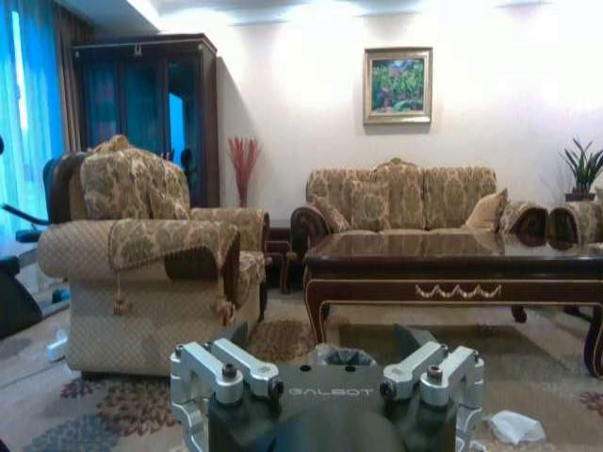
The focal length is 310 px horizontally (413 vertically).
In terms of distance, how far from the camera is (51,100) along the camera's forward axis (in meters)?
3.350

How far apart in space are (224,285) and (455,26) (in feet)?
11.365

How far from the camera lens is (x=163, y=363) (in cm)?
157.9

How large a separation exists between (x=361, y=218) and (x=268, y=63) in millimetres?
1823

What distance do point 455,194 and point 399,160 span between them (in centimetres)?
66.9

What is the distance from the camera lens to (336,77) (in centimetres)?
363.2

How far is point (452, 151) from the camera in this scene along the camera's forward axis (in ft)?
11.705

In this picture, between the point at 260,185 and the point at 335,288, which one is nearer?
the point at 335,288

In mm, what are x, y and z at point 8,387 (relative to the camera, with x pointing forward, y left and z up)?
(1638, 1606, -656)

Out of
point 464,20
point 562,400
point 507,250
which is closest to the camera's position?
point 562,400

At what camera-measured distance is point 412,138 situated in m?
3.600

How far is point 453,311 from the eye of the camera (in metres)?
2.558

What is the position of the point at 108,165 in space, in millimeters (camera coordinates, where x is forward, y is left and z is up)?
(1631, 1062, 248)

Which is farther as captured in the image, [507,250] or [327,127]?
[327,127]

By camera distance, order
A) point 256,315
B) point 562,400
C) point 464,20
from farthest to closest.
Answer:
point 464,20 → point 256,315 → point 562,400

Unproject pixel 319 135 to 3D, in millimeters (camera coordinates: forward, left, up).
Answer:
(3685, -169, 831)

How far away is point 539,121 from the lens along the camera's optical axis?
3465 millimetres

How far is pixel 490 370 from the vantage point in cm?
171.0

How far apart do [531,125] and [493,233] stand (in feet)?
5.244

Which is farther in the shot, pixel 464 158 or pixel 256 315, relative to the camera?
pixel 464 158

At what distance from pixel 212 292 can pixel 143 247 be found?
0.365 metres

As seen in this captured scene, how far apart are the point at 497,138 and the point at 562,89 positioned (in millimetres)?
790

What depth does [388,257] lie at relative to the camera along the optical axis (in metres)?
1.659
